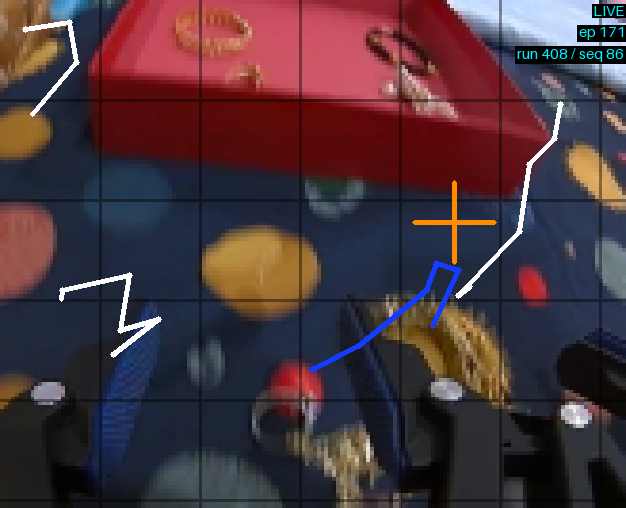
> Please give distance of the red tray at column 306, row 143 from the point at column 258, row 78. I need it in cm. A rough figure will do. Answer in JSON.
{"estimate_cm": 9}
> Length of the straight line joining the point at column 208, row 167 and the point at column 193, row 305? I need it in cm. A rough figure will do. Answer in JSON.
{"estimate_cm": 8}
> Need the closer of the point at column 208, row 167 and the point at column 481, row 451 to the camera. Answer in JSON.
{"estimate": "point at column 481, row 451"}
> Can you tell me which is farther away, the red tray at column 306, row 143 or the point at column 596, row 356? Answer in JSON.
{"estimate": "red tray at column 306, row 143"}
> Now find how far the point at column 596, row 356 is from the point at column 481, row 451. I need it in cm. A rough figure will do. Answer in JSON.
{"estimate_cm": 10}
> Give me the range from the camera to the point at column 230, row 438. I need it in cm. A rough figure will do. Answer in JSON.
{"estimate_cm": 14}
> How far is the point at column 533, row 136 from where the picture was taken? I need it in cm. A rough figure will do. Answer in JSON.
{"estimate_cm": 22}
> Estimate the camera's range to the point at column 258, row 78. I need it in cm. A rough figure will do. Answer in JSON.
{"estimate_cm": 27}
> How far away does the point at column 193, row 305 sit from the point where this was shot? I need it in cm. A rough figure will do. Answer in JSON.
{"estimate_cm": 17}
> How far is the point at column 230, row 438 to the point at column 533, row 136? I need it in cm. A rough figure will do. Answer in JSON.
{"estimate_cm": 21}
